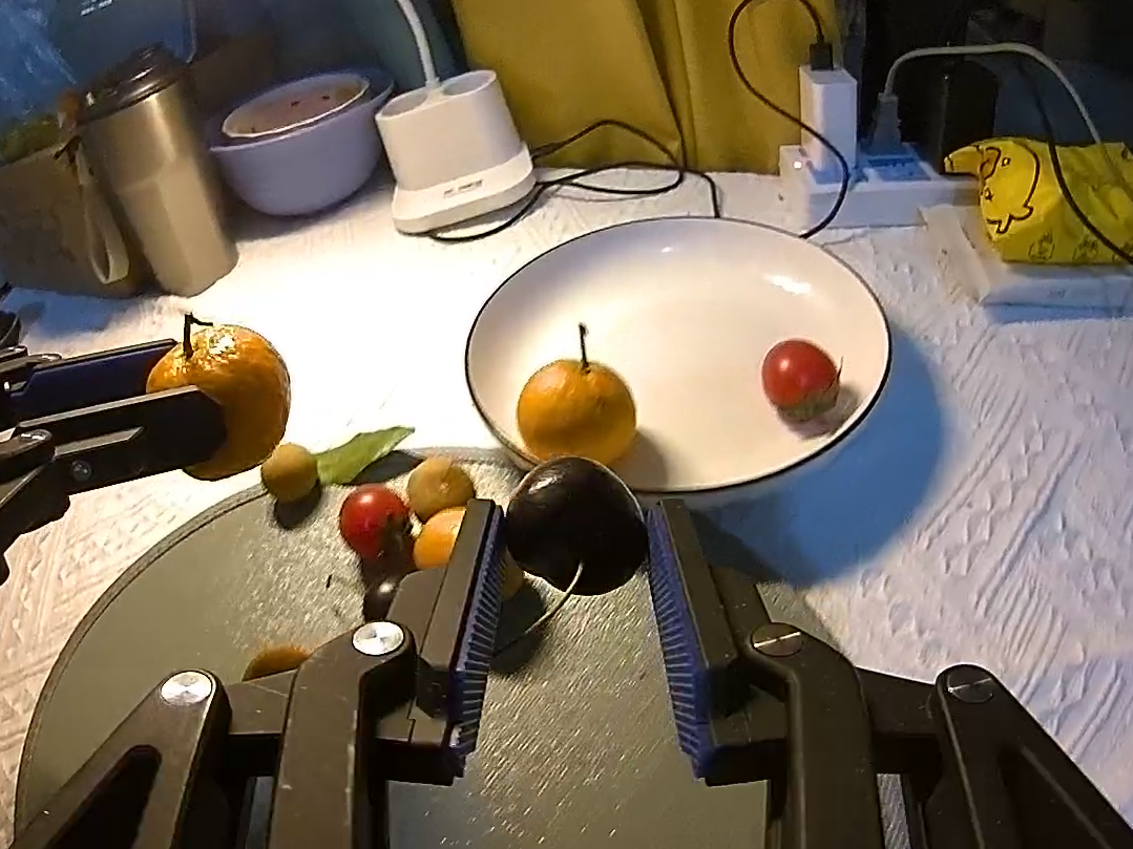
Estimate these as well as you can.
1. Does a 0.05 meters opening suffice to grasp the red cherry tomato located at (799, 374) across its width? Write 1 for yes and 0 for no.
1
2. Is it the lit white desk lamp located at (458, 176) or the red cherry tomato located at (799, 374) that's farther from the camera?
The lit white desk lamp.
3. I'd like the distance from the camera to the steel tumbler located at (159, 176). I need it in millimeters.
About 341 millimeters.
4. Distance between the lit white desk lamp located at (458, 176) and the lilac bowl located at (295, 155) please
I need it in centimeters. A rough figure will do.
About 12 centimeters.
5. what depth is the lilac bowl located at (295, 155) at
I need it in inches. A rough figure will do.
About 16 inches.
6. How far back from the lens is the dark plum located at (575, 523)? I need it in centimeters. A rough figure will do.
About 12 centimeters.
